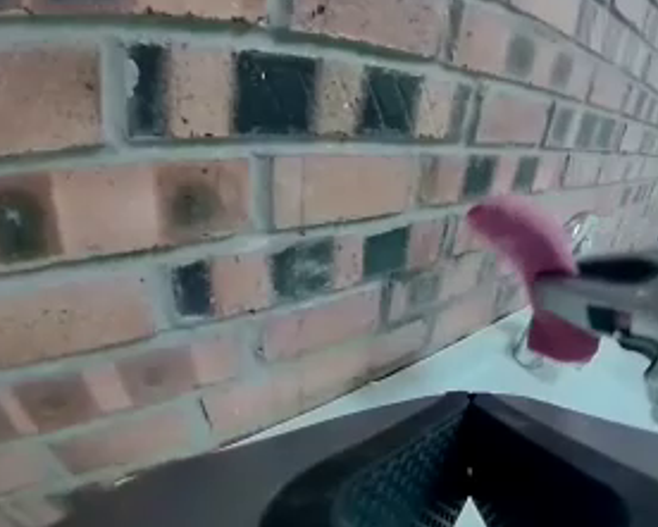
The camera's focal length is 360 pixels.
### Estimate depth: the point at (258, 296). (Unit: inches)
10.4 in.

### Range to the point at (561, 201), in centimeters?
40.8 cm.

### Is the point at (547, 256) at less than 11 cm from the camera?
No.

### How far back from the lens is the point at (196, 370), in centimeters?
27.2 cm.

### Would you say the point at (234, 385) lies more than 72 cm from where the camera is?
No.

